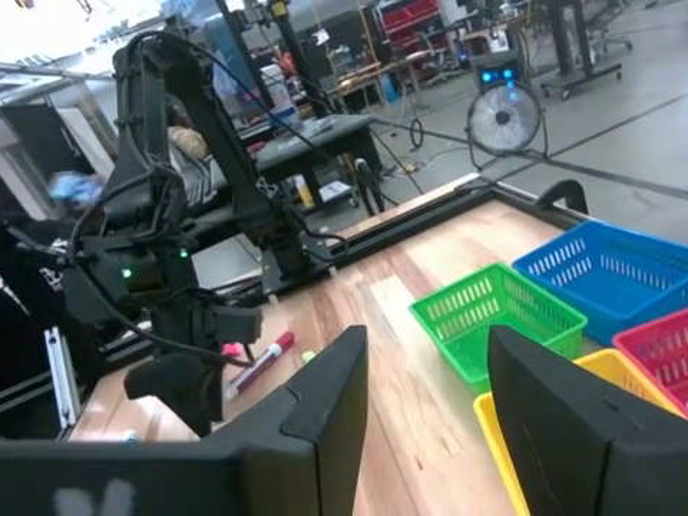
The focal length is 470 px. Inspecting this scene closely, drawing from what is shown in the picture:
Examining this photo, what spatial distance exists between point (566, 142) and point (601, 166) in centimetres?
57.8

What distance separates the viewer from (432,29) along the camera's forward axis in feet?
14.354

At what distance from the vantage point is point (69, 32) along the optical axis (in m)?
4.009

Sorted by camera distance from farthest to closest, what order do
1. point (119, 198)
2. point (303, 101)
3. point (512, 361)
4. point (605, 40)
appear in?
point (605, 40) → point (303, 101) → point (119, 198) → point (512, 361)

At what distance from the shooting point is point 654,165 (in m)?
2.521

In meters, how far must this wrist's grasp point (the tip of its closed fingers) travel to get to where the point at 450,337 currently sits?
0.405

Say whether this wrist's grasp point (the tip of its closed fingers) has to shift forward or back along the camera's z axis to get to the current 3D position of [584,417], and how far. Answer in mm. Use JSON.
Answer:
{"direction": "back", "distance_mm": 46}

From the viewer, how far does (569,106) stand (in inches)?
154.84

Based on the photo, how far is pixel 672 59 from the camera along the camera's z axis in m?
3.966

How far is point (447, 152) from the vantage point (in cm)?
393.3

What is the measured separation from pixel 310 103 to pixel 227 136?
105.7cm

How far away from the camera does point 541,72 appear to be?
4261 mm

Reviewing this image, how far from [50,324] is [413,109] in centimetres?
433.0

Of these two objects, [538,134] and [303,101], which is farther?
[538,134]

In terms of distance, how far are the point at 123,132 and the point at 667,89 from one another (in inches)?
162.59

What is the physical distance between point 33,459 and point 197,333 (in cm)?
47.4

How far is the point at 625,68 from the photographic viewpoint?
4286 millimetres

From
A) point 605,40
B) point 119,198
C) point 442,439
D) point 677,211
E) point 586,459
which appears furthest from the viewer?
point 605,40

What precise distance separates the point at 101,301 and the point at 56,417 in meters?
0.462

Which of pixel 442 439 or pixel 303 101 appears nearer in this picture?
pixel 442 439

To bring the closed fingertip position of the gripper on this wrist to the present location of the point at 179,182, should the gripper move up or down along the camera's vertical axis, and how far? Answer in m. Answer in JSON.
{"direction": "up", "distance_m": 0.096}

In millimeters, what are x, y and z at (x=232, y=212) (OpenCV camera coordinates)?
(-166, -68, 721)

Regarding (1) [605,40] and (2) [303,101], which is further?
(1) [605,40]

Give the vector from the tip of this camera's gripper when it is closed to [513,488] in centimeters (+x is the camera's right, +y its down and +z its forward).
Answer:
(8.4, 12.1, 16.5)

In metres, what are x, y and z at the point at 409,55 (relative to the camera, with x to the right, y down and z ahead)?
(0.635, -1.954, 4.447)

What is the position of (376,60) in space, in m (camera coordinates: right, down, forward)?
(0.309, -1.841, 4.340)

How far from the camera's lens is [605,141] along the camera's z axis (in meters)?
3.087
